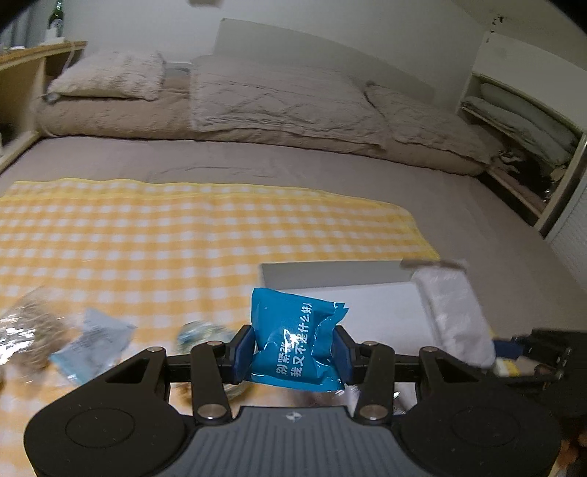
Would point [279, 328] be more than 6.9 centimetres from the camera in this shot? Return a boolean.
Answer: true
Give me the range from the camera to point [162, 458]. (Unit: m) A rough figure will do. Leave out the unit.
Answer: 0.04
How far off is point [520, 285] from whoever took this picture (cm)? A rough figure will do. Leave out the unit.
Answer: 58
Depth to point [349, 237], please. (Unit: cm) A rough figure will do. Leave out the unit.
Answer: 52
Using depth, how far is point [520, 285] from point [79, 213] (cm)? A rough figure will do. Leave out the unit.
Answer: 106
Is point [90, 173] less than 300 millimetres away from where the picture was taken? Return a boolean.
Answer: false
